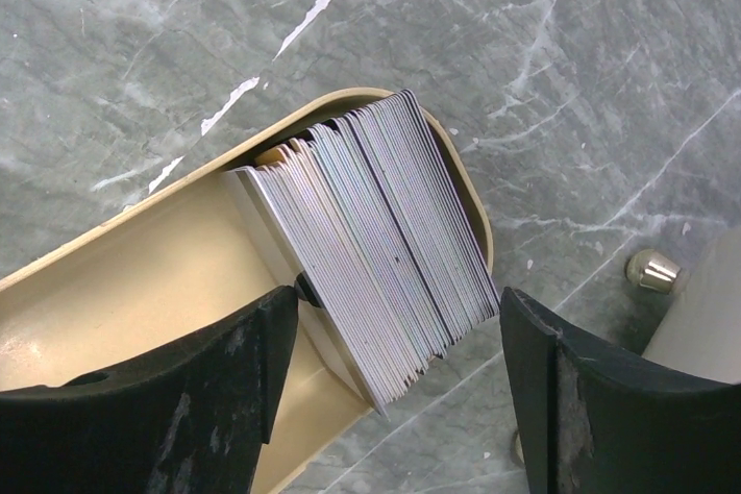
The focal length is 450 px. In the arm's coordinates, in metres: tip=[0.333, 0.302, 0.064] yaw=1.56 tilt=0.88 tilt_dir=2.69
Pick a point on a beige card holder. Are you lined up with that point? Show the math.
Beige card holder: at (159, 272)
Where the gripper would land if lowered straight down: (398, 298)
Error right in the picture ≈ -0.071 m
Error up in the picture ≈ 0.005 m
Picture right, in the arm's axes = (cos(yaw), sin(yaw)) = (cos(1.56), sin(1.56)) = (0.011, 1.000)
Picture up, in the arm's axes = (-sin(yaw), cos(yaw)) = (-1.000, 0.011)
Move = error right · picture right + error up · picture up = -0.071 · (0.011, 1.000) + 0.005 · (-1.000, 0.011) = (-0.006, -0.071) m
Goal = tip + move = (0.333, 0.302) + (-0.006, -0.071) = (0.327, 0.231) m
Distance to move = √((-0.006)² + (-0.071)²) = 0.071 m
Lined up (within 0.02 m)? 0.071 ≥ 0.02, so no
